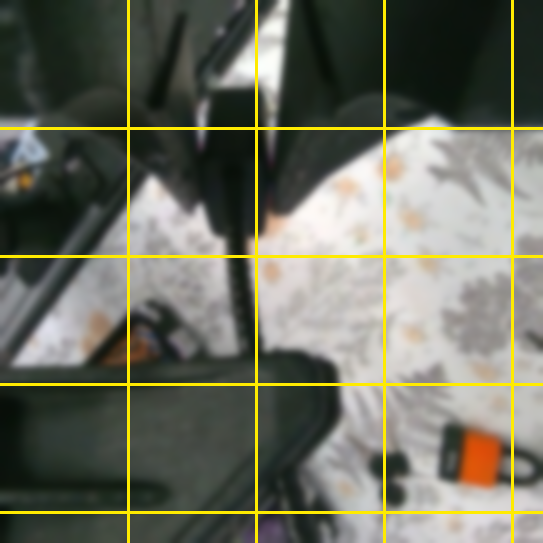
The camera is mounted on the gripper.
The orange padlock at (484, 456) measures 4.1 cm across.
